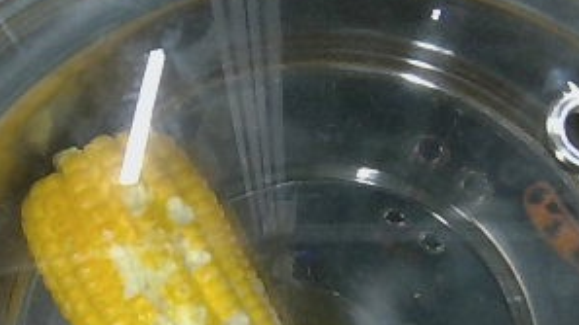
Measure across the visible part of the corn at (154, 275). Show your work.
Physical size: about 5.0 cm
Endpoints: (70, 324), (234, 230)
Size in pixels = sqrt((234 - 70)^2 + (324 - 230)^2) = 189 px
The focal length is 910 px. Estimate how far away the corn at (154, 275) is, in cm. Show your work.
Depth = focal length * physical size / size in pixels = 910 * 5.0 / 189 = 24.1 cm
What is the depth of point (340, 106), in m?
0.254
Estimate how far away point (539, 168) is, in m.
0.252
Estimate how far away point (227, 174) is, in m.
0.266
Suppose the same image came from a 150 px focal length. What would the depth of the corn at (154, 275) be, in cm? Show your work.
Depth = focal length * physical size / size in pixels = 150 * 5.0 / 189 = 4.0 cm
